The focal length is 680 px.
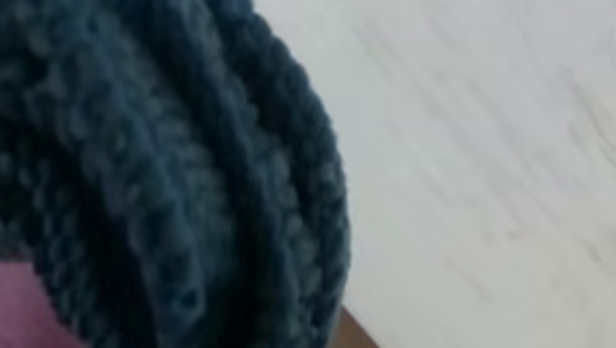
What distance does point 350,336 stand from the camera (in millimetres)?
358

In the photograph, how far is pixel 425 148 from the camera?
0.30 metres

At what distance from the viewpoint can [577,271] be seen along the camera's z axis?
0.32 m

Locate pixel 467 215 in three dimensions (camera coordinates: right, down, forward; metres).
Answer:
(0.071, 0.018, 0.318)

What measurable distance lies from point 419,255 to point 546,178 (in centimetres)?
7.3

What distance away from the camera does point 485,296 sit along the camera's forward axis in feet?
1.12

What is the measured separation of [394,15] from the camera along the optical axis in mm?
273

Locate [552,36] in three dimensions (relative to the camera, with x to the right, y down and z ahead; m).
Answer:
(0.091, -0.052, 0.259)

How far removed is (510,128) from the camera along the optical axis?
287mm

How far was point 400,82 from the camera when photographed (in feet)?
0.95

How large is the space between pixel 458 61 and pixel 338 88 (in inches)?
2.11

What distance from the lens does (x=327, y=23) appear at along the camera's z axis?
0.28 m

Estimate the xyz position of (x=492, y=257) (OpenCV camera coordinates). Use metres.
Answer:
(0.083, 0.037, 0.327)

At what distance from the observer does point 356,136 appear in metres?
0.31

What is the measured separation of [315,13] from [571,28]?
0.10m
